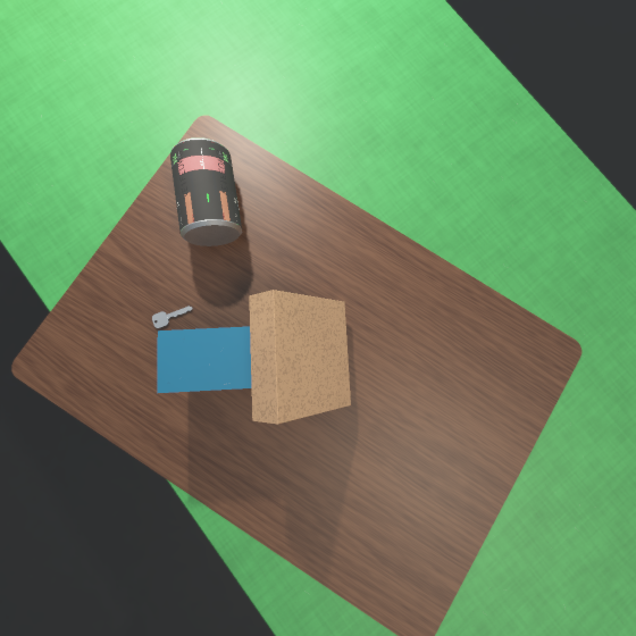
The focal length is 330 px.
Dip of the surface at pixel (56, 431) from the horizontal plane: 0 deg
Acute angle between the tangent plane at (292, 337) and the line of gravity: 41 deg
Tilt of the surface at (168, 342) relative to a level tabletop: 0 deg
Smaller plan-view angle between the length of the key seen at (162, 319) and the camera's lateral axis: 22 deg
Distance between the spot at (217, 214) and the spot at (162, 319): 158 mm
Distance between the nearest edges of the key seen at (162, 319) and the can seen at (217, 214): 80 mm
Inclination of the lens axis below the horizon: 83 deg
